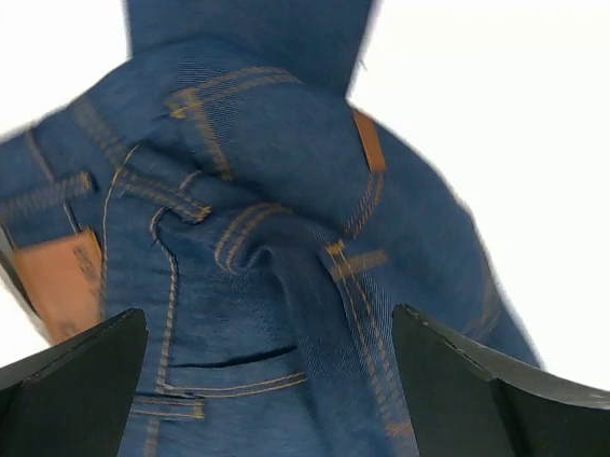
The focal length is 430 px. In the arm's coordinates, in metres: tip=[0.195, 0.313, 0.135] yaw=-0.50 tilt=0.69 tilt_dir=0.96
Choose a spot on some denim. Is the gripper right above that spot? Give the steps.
Denim: at (267, 253)
Going straight down, the gripper lands at: (262, 283)
Gap right in the picture ≈ 0.001 m
Gap up in the picture ≈ 0.017 m
Picture right, in the arm's axes = (cos(yaw), sin(yaw)) = (cos(-0.50), sin(-0.50)) = (0.878, -0.479)
Picture up, in the arm's axes = (-sin(yaw), cos(yaw)) = (0.479, 0.878)
Move = gap right * picture right + gap up * picture up = 0.001 * (0.878, -0.479) + 0.017 * (0.479, 0.878) = (0.009, 0.014) m
Goal = tip + move = (0.195, 0.313) + (0.009, 0.014) = (0.204, 0.327) m
Length of the move = sqrt(0.009^2 + 0.014^2) = 0.017 m
Lined up (within 0.02 m)? 0.017 < 0.02, so yes
